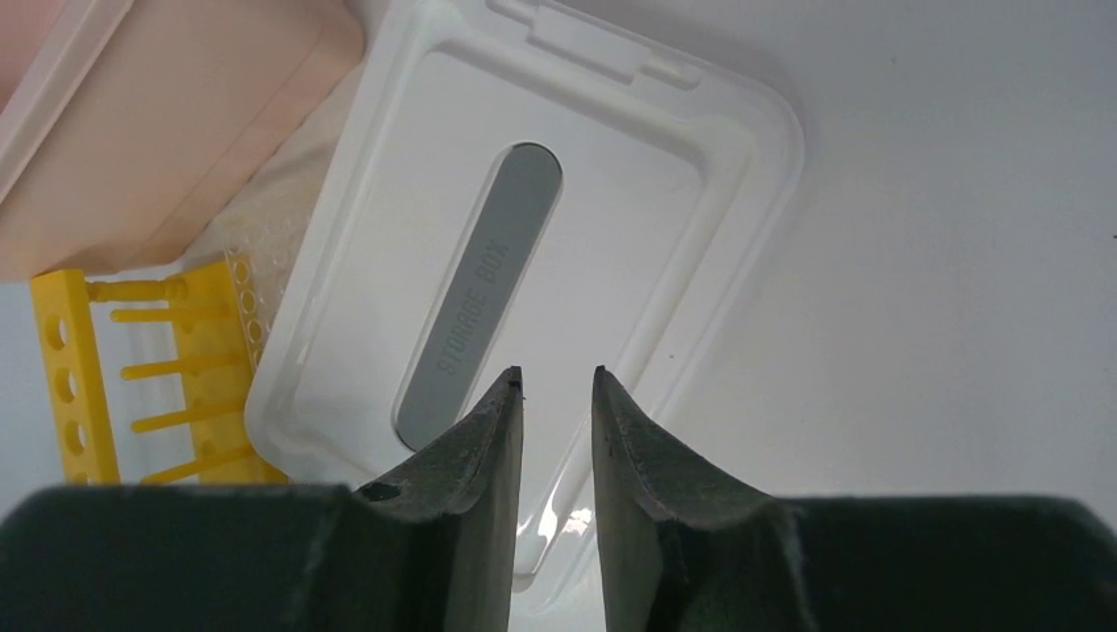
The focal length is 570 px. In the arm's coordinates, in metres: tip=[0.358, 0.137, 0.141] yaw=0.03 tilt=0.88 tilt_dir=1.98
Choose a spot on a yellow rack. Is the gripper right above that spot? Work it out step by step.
Yellow rack: pixel (211, 365)
Going straight down, the gripper lands at: (666, 332)
Error right in the picture ≈ -0.301 m
Error up in the picture ≈ -0.036 m
Picture right, in the arm's axes = (cos(yaw), sin(yaw)) = (cos(0.03), sin(0.03)) = (1.000, 0.030)
Picture up, in the arm's axes = (-sin(yaw), cos(yaw)) = (-0.030, 1.000)
Move = error right × picture right + error up × picture up = -0.301 × (1.000, 0.030) + (-0.036) × (-0.030, 1.000) = (-0.300, -0.045) m
Goal = tip + move = (0.358, 0.137) + (-0.300, -0.045) = (0.058, 0.092) m
Distance to move = √((-0.300)² + (-0.045)²) = 0.303 m
Lined up (within 0.02 m)? 0.303 ≥ 0.02, so no
